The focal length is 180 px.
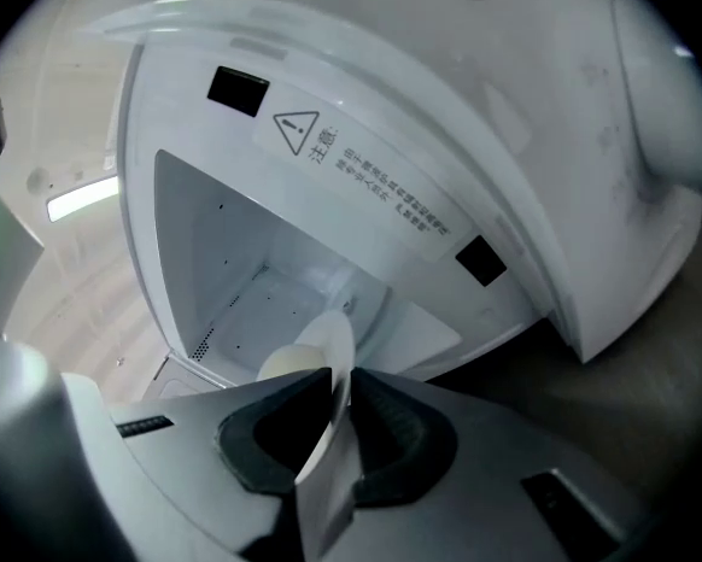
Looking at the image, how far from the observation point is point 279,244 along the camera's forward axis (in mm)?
372

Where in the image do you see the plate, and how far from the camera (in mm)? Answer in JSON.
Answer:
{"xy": [315, 353], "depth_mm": 140}

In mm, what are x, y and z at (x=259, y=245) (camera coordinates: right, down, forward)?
(-176, -69, 324)

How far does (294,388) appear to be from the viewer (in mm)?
74

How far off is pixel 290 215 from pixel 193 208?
0.093 metres

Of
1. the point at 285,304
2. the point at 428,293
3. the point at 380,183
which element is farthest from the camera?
the point at 285,304

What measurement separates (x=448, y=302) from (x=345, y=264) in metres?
0.313

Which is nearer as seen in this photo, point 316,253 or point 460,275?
point 460,275

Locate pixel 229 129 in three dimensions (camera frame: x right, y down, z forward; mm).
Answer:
(-38, -49, 41)

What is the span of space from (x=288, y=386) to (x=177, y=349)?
240mm

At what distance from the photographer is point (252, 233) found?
258 millimetres

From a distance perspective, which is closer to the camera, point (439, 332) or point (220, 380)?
point (439, 332)

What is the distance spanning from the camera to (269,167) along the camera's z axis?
0.049m

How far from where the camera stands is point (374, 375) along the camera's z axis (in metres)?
0.091

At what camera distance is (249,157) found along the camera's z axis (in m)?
0.047

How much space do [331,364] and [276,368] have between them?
0.050 meters

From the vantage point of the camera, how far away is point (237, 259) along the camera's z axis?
0.838 feet

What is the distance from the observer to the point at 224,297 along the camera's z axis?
10.60 inches
